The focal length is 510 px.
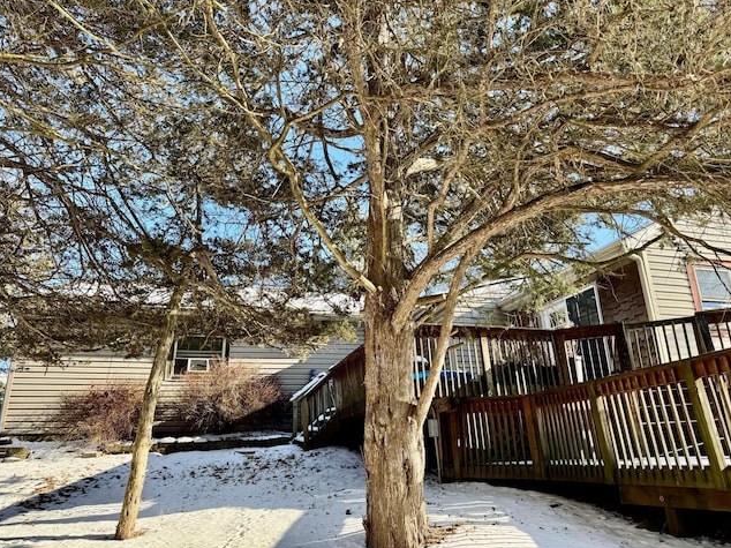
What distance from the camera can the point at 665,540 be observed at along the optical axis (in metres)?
4.80

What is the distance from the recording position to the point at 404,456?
480cm

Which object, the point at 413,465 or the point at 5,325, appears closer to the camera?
the point at 413,465

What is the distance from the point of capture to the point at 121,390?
1232 centimetres

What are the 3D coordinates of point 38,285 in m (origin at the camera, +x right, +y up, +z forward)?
(-3.97, -0.14, 6.17)

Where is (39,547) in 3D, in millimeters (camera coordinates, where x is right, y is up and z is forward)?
(-3553, -2980, 5539)

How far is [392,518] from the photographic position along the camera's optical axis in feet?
15.3

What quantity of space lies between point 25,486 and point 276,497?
4.43m

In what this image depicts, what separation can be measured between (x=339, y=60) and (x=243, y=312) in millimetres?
3374

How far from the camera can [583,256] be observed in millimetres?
6655

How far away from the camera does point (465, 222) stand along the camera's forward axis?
5.28 meters

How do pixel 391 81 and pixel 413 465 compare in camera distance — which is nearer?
pixel 391 81

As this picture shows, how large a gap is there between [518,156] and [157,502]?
23.1 feet

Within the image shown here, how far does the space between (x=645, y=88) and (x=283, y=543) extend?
519 cm

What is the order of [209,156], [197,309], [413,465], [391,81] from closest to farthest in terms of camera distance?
[391,81]
[413,465]
[209,156]
[197,309]

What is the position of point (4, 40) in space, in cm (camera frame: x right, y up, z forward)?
(-349, 225, 491)

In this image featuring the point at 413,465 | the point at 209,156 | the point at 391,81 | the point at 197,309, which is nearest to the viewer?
the point at 391,81

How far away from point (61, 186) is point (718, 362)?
6686 millimetres

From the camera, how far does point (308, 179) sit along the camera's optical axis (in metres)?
6.89

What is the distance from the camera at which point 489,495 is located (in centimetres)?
634

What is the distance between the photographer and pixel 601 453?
5535 mm

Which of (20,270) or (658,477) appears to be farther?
(20,270)

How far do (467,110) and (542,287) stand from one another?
2854 mm
